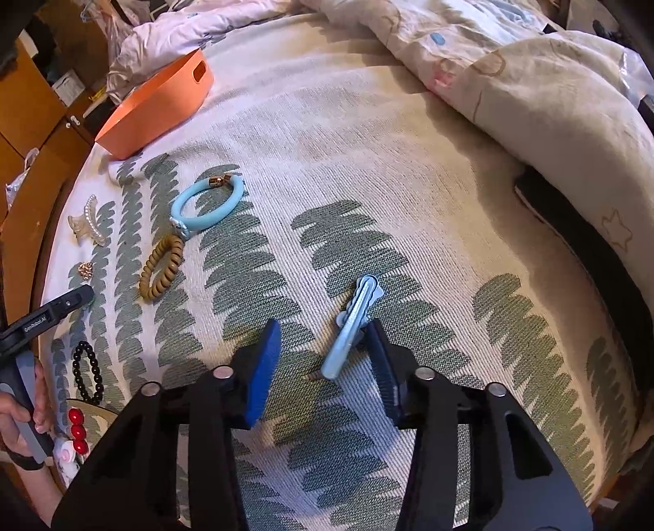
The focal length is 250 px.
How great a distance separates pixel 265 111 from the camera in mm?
219

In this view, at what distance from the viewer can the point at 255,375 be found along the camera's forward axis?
0.076m

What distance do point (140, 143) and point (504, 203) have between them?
1.443 feet

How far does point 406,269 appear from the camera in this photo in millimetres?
136

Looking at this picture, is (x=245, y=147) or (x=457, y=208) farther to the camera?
(x=245, y=147)

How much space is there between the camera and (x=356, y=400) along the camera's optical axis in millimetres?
113

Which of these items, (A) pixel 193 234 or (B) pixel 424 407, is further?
(A) pixel 193 234

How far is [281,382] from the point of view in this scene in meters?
0.120

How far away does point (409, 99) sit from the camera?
0.650ft

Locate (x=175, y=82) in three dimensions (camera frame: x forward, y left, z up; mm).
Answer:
(210, 180, 219)

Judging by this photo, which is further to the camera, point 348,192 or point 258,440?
point 348,192

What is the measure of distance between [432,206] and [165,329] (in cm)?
20.0

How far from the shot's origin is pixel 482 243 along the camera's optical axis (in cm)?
14.1

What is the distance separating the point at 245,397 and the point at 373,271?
0.311 ft

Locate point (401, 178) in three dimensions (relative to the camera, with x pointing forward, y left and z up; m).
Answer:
(0.165, -0.055, 0.058)

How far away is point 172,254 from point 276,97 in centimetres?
19.7

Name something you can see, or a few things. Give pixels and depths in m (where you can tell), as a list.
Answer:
- light blue band [206, 201]
- tan spiral hair tie [160, 267]
- light blue hair clip [353, 324]: 0.122 m
- rumpled duvet [532, 94]

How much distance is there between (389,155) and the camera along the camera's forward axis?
0.177 meters
